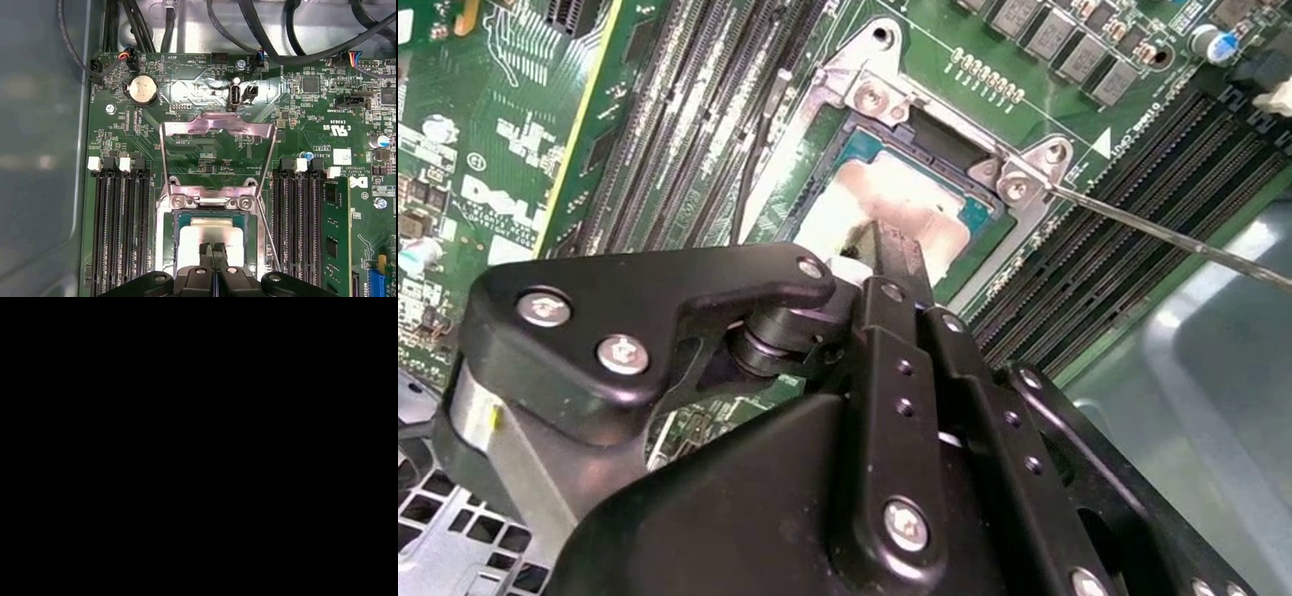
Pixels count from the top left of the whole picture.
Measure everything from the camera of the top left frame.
The distance separating the cpu at x=192, y=237 and the spot at x=282, y=118 is roughly 11 centimetres.
Between the spot at x=21, y=267 and the spot at x=289, y=145, the one lying at greater depth is the spot at x=289, y=145.
The z-distance from the camera to the spot at x=229, y=139 is 18 centimetres.
